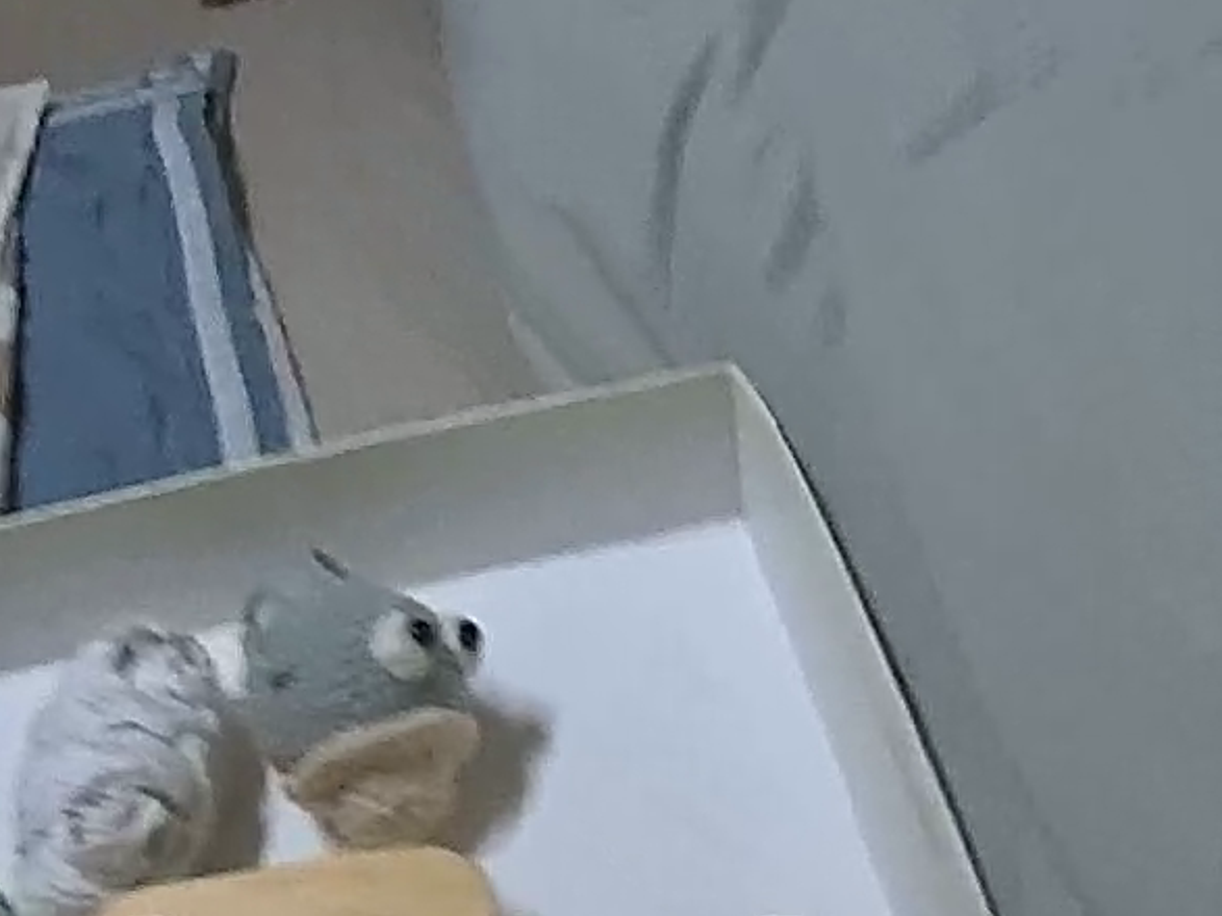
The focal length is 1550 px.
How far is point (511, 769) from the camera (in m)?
0.37
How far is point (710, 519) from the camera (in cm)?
41.5
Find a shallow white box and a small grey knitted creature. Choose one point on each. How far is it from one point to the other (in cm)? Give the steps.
Shallow white box: at (715, 765), depth ≈ 36.1 cm
Small grey knitted creature: at (357, 708), depth ≈ 33.5 cm
Offset in the image plane ≈ 8.4 cm
Depth offset = 36.1 - 33.5 = 2.6 cm
Straight-line distance = √(offset in the image plane² + depth offset²) = √(8.4² + 2.6²) = 8.8 cm
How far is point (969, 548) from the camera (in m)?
0.30
